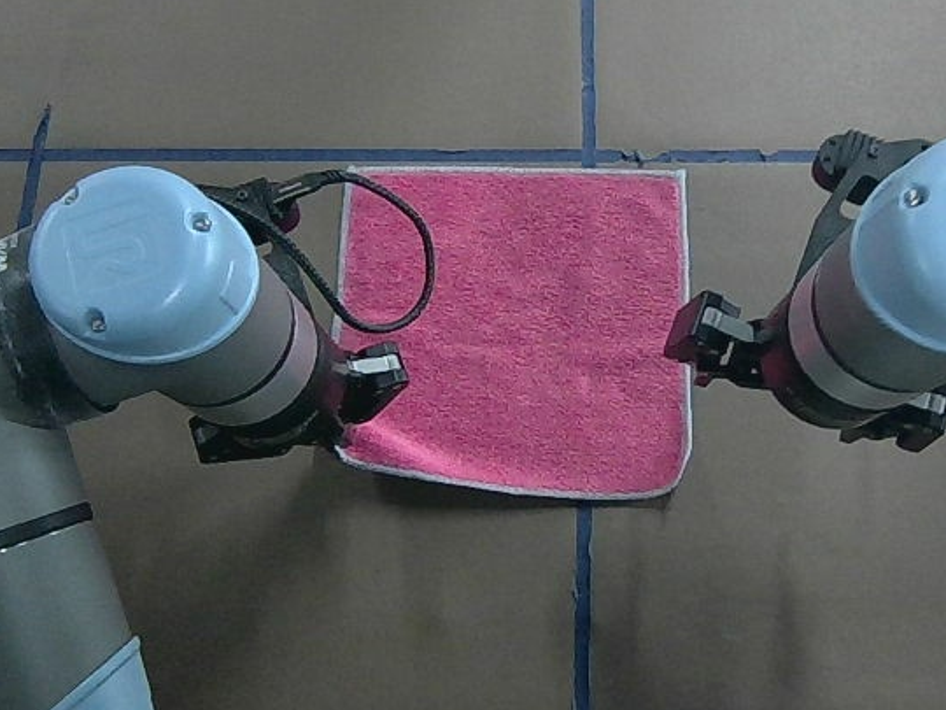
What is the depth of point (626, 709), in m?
0.761
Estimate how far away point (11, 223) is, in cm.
86.8
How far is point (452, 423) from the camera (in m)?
0.820
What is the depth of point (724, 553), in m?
0.795
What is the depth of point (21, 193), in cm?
88.6
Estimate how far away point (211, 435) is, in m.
0.690
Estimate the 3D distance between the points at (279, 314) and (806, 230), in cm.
43.8
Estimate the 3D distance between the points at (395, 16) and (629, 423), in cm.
36.6
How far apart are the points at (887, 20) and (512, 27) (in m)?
0.287
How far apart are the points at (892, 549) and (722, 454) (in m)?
0.125
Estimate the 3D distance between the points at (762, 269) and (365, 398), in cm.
29.9
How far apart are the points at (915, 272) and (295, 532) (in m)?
0.518
